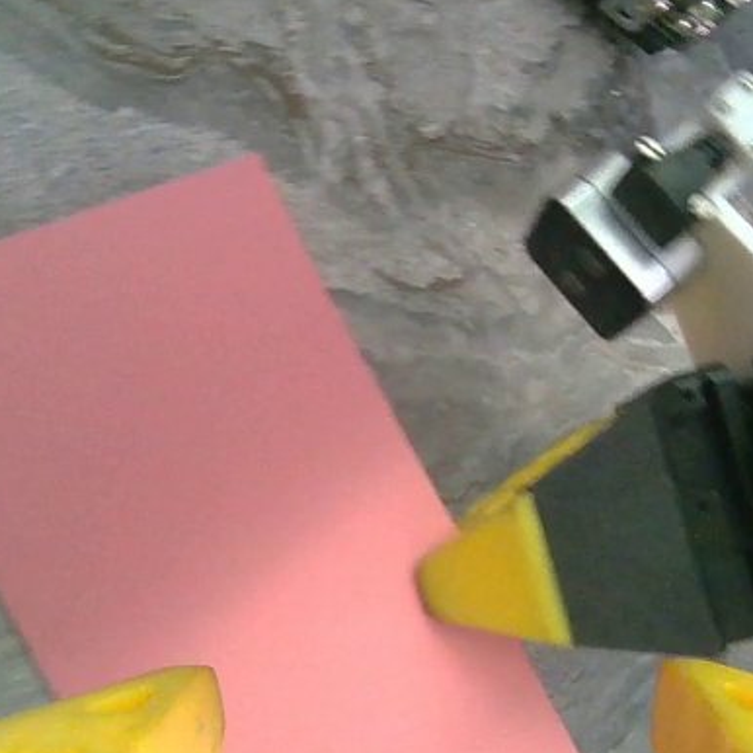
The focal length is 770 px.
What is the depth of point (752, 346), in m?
0.192
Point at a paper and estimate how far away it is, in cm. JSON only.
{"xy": [155, 432], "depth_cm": 19.2}
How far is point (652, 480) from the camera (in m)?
0.171
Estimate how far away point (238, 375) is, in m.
0.211
